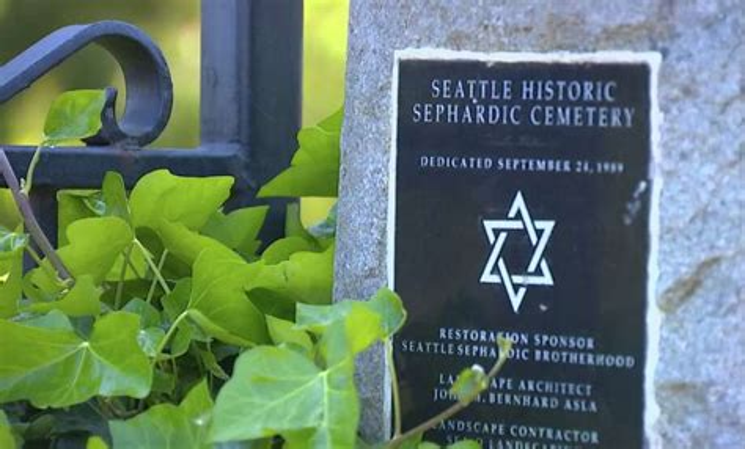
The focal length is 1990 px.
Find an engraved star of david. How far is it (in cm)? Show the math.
Location: (535, 261)
Opposite edges: (516, 313), (521, 192)
Size in the image = √((521 - 516)² + (313 - 192)²) = 121 px
Real size ≈ 8.7 cm
Distance = focal length · real size / size in the image = 1990 · 8.7 / 121 = 143.1 cm
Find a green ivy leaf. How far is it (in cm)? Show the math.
Location: (343, 310)
Opposite edges: (296, 317), (404, 310)
Size in the image = √((404 - 296)² + (317 - 310)²) = 108 px
Real size ≈ 7.5 cm
Distance = focal length · real size / size in the image = 1990 · 7.5 / 108 = 138.2 cm
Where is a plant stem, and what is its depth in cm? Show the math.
Location: (393, 386)
Opposite edges: (389, 338), (398, 435)
Size in the image = √((398 - 389)² + (435 - 338)²) = 97 px
Real size ≈ 6.8 cm
Distance = focal length · real size / size in the image = 1990 · 6.8 / 97 = 139.5 cm
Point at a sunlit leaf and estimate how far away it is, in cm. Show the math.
Location: (176, 198)
Opposite edges: (129, 204), (230, 190)
Size in the image = √((230 - 129)² + (204 - 190)²) = 102 px
Real size ≈ 8.2 cm
Distance = focal length · real size / size in the image = 1990 · 8.2 / 102 = 160.0 cm
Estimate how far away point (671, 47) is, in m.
1.393
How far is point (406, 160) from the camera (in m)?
1.467
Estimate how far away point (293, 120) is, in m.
1.973
